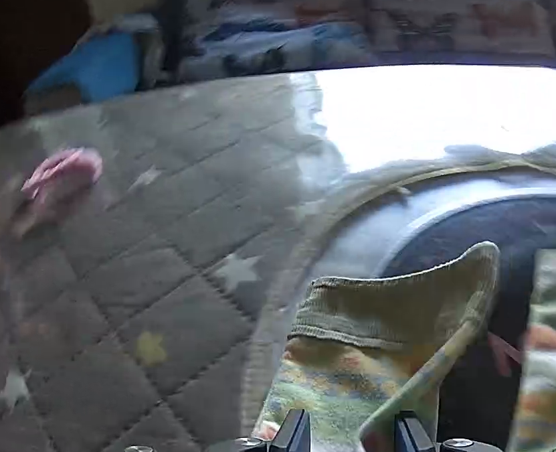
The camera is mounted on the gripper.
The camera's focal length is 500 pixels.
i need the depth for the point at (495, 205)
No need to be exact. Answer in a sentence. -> The camera is 0.27 m from the point at (495, 205).
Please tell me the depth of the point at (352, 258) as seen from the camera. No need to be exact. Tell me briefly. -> Roughly 0.26 m from the viewpoint.
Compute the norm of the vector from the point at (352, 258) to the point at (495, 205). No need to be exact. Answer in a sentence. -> I get 0.09 m.
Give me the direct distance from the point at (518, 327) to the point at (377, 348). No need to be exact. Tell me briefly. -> Just about 0.07 m.
